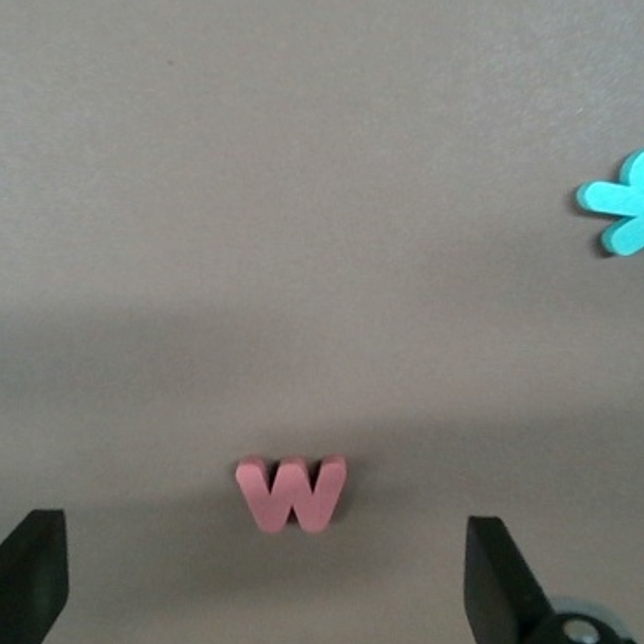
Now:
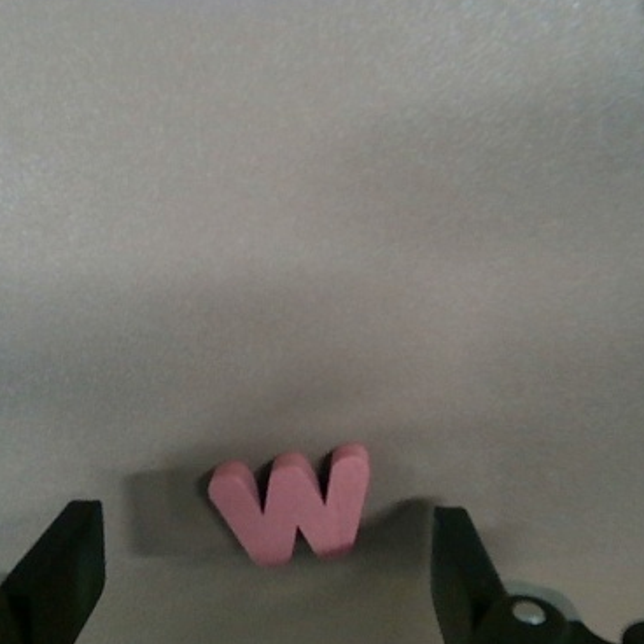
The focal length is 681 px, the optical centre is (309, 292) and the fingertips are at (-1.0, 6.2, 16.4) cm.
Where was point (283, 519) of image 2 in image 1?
[283, 500]
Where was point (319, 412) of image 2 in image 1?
[317, 430]
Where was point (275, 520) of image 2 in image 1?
[277, 500]
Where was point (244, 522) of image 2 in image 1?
[256, 498]
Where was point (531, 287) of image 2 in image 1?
[471, 367]
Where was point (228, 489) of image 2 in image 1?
[248, 474]
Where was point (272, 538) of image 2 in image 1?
[274, 512]
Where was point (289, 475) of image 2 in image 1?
[291, 470]
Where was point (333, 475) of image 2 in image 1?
[320, 474]
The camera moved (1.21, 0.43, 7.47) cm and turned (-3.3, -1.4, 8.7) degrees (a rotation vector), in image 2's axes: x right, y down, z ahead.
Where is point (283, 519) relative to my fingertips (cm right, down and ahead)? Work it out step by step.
Match in image 1: (283, 500)
Lens distortion: small
Without the rotation = (283, 500) rotated by (3.3, 1.4, -8.7) degrees = (328, 458)
Shift in y = 458 - 519 = -61 px
Pixels from centre = 458 - 292 = 166 px
Depth = (focal length · move down - pixels from centre · move ahead) / shift = (681 · 0.43 - 166 · 7.47) / (-61) = (292.83 - 1240.02) / (-61) = -947.19 / (-61) = 15.5 cm
Right of the camera = (x - centre x) · depth / focal length = (283 - 309) · 15.5 / 681 = -0.6 cm
Down from the camera = (y - centre y) · depth / focal length = (519 - 292) · 15.5 / 681 = 5.2 cm
Offset = (right, down, depth) - fingertips = (-0.6, 5.2, 15.5) - (-1.0, 6.2, 16.4) = (0.4, -1.0, -0.9) cm
Between the fingers? maybe
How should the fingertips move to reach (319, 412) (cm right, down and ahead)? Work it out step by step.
Match in image 1: (317, 430)
Lens distortion: small
Without the rotation = (317, 430) rotated by (3.3, 1.4, -8.7) degrees = (351, 386)
Shift in x = 351 - 319 = 32 px
Pixels from centre = 351 - 309 = 42 px
Depth = (focal length · move right - pixels from centre · move ahead) / shift = (681 · 1.21 - 42 · 7.47) / 32 = (824.01 - 313.74) / 32 = 510.27 / 32 = 15.9 cm
Right of the camera = (x - centre x) · depth / focal length = (319 - 309) · 15.9 / 681 = 0.2 cm
Down from the camera = (y - centre y) · depth / focal length = (412 - 292) · 15.9 / 681 = 2.8 cm
Offset = (right, down, depth) - fingertips = (0.2, 2.8, 15.9) - (-1.0, 6.2, 16.4) = (1.2, -3.4, -0.5) cm
Between the fingers? no
